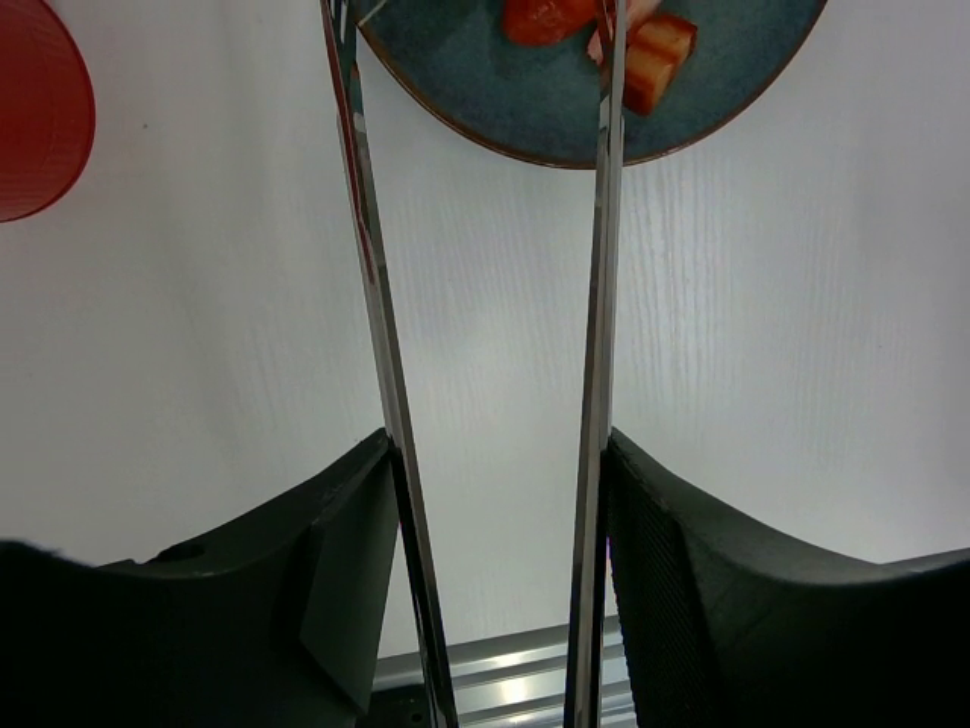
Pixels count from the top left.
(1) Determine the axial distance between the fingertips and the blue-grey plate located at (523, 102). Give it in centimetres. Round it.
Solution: Around 16 centimetres forward.
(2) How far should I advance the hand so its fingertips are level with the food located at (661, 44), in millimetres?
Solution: 168 millimetres from the fingertips.
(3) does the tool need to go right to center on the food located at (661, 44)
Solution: yes
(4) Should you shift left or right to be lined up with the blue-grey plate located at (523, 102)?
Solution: It's right for the blue-grey plate located at (523, 102).
